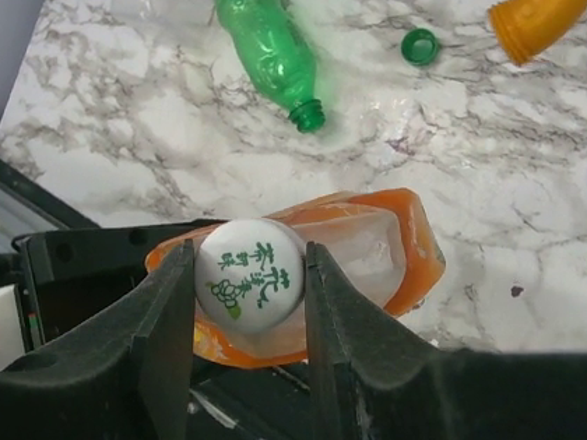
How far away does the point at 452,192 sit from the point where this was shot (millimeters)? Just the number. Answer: 447
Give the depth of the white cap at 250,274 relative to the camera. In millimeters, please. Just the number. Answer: 139
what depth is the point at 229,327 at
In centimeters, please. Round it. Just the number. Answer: 14
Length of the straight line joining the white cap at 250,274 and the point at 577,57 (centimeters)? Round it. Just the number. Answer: 38
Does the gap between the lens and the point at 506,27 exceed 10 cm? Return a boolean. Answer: True
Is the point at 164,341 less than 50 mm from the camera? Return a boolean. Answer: False
